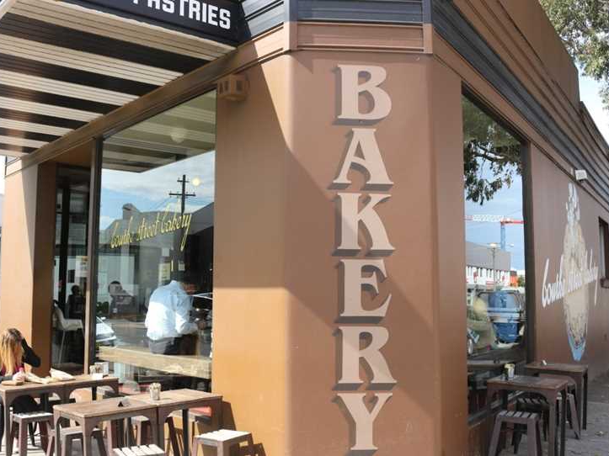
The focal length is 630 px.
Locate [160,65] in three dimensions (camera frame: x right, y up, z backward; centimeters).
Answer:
(-124, 141, -542)

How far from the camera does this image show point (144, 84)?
5.91 m

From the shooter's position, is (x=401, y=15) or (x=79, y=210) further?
(x=79, y=210)

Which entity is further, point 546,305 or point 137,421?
point 546,305

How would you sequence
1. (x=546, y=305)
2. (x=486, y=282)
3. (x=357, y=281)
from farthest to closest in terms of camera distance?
1. (x=546, y=305)
2. (x=486, y=282)
3. (x=357, y=281)

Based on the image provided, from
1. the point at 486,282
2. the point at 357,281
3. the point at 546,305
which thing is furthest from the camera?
the point at 546,305

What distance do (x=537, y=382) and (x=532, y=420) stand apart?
51 cm

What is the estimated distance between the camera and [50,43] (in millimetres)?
4831

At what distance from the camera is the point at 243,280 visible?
16.3 ft

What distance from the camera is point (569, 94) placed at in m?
10.6

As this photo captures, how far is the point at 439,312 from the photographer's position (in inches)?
191

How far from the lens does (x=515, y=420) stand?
541cm

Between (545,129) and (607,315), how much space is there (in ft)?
22.5

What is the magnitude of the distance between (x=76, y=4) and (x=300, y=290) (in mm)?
2518

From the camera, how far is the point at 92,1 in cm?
425

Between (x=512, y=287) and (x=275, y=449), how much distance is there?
12.4 ft

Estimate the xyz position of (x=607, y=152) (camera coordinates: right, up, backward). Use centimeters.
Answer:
(679, 169, -1437)

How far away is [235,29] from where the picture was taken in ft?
17.0

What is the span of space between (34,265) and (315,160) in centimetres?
568

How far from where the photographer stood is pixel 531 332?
7636 mm

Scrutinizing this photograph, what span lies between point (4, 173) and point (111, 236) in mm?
3765

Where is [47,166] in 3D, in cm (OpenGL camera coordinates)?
(-365, 88, -886)

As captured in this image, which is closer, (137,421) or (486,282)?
(137,421)
